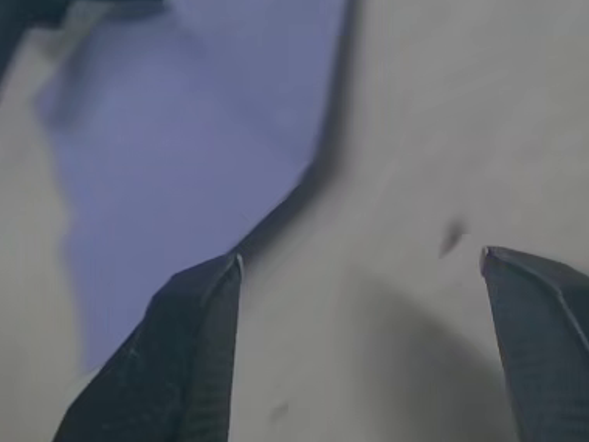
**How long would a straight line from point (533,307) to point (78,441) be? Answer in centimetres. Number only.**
5.6

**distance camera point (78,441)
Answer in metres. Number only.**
0.061

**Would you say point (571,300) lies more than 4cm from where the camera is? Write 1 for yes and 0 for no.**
1

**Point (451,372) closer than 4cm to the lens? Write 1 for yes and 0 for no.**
0

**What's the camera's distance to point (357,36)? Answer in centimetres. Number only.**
14.5

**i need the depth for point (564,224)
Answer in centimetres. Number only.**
10.2

